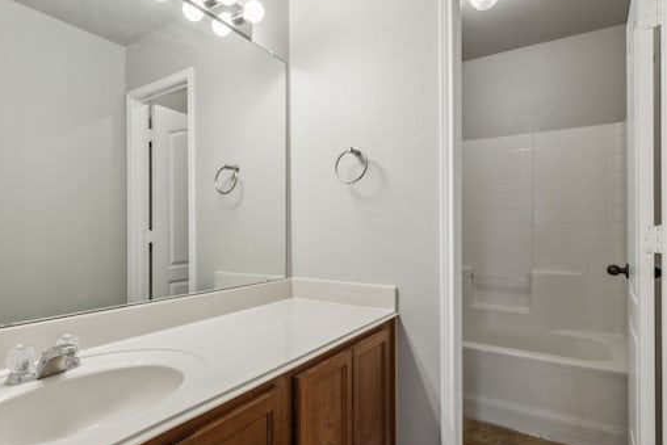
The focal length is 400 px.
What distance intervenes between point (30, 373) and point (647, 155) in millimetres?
1846

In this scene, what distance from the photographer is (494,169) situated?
3031mm

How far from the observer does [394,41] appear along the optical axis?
1671 millimetres

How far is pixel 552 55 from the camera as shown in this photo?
2874mm

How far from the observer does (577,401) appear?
2.08 metres

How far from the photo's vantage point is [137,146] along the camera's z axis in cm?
129

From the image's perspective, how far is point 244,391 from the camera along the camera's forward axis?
870 millimetres

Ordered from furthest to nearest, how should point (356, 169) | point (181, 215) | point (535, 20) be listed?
point (535, 20) → point (356, 169) → point (181, 215)

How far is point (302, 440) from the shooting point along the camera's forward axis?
3.42 ft

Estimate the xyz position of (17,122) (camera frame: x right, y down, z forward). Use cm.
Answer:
(-83, -26, 100)

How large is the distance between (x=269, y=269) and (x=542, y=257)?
2.02m

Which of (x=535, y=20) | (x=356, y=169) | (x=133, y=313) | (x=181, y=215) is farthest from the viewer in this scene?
(x=535, y=20)

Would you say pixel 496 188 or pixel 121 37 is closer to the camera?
pixel 121 37

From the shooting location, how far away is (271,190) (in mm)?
1884

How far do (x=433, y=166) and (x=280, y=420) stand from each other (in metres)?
1.07

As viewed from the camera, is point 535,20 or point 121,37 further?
point 535,20

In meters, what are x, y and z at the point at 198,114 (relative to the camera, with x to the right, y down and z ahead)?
(-0.53, -0.42, 1.56)

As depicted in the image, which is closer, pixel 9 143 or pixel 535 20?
pixel 9 143

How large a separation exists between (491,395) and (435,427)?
93 cm

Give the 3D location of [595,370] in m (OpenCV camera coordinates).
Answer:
(1.30, 0.74, 2.04)

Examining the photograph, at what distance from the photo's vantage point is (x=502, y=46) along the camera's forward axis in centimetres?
293

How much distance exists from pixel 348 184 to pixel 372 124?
272mm

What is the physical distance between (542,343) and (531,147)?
1359 millimetres
